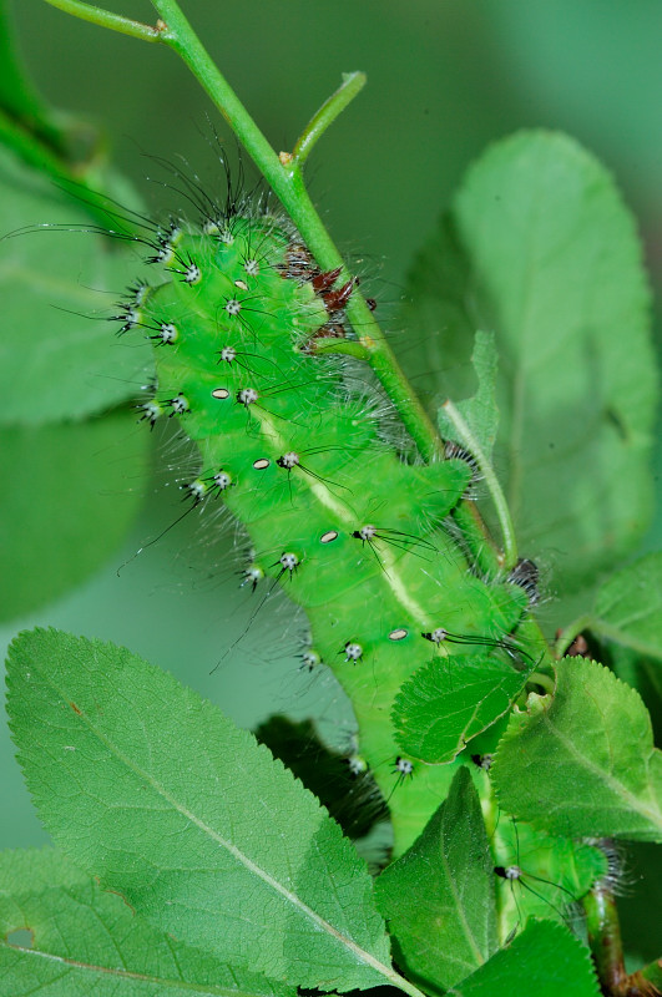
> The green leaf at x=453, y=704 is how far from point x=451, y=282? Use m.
0.070 metres.
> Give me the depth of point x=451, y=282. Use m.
0.168 metres.
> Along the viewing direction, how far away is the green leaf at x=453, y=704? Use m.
0.113 metres.
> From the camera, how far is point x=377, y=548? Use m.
0.136 metres.
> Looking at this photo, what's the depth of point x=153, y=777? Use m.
0.114 metres.
